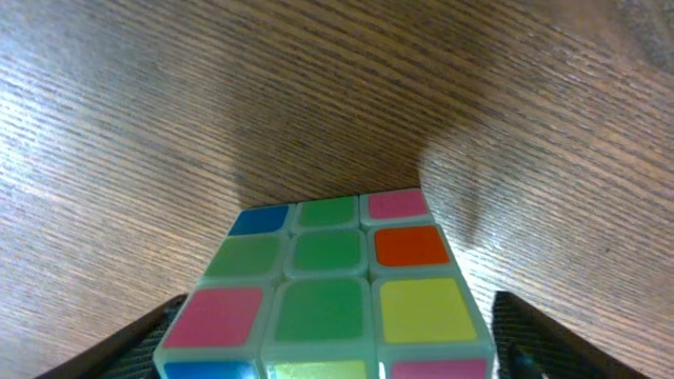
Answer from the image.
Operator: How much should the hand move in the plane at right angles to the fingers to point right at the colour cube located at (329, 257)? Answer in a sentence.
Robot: I'd say 0.1 centimeters to the left and 2.6 centimeters up.
